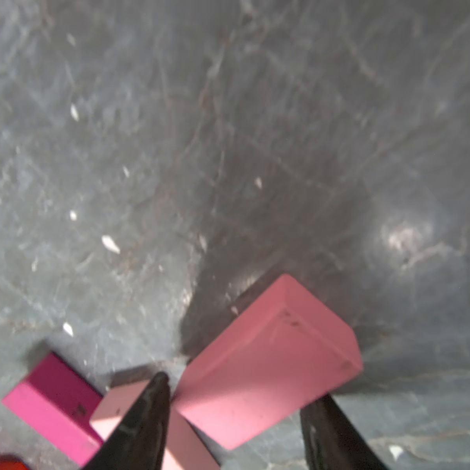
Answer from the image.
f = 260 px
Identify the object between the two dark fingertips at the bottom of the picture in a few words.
a pink block
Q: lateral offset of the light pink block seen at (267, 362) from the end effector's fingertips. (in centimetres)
Right: 0.8 cm.
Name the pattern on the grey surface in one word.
marbled
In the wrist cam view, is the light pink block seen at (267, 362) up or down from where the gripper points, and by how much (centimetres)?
Up: 2.4 cm.
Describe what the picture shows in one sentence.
A gripper's dark fingers are around a pink block above a grey marbled surface, with a paler pink block and a magenta block at the lower left.
